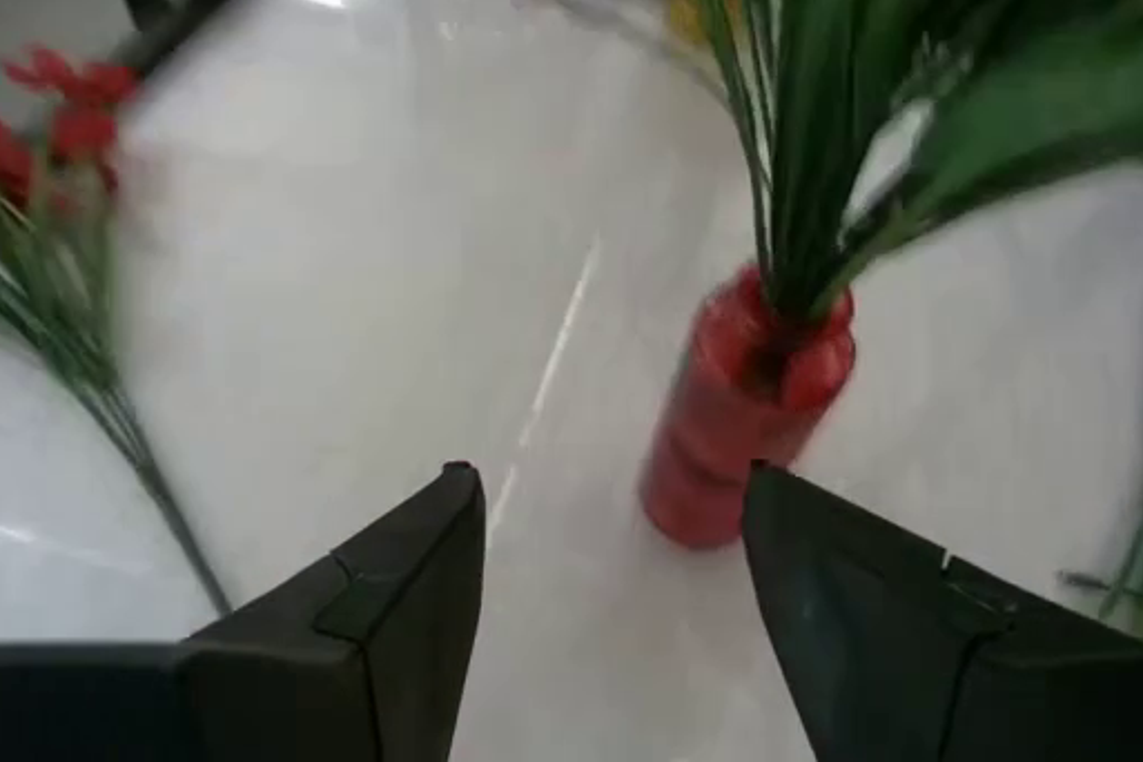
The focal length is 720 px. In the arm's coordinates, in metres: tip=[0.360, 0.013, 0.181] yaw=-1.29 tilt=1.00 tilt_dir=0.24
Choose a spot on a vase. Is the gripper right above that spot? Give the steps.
Vase: pixel (765, 368)
Going straight down, the gripper lands at: (548, 738)
Gap right in the picture ≈ 0.058 m
Gap up in the picture ≈ 0.078 m
Picture right, in the arm's axes = (cos(yaw), sin(yaw)) = (cos(-1.29), sin(-1.29)) = (0.277, -0.961)
Picture up, in the arm's axes = (-sin(yaw), cos(yaw)) = (0.961, 0.277)
Move = gap right × picture right + gap up × picture up = 0.058 × (0.277, -0.961) + 0.078 × (0.961, 0.277) = (0.091, -0.034) m
Goal = tip + move = (0.360, 0.013) + (0.091, -0.034) = (0.451, -0.021) m
Length of the move = √(0.091² + (-0.034)²) = 0.097 m
Lined up (within 0.02 m)? 0.097 ≥ 0.02, so no
